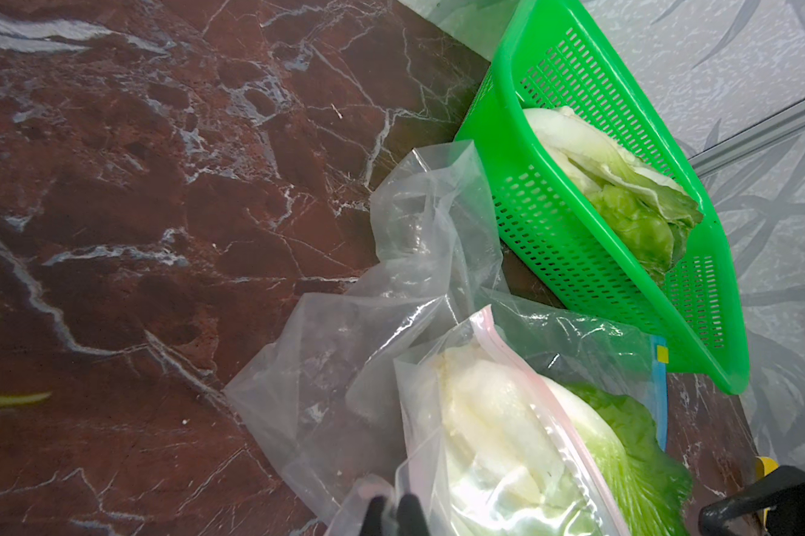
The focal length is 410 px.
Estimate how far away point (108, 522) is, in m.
0.160
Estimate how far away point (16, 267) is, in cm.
16.7
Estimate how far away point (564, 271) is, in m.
0.356
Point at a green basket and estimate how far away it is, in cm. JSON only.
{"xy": [557, 64], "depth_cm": 44.9}
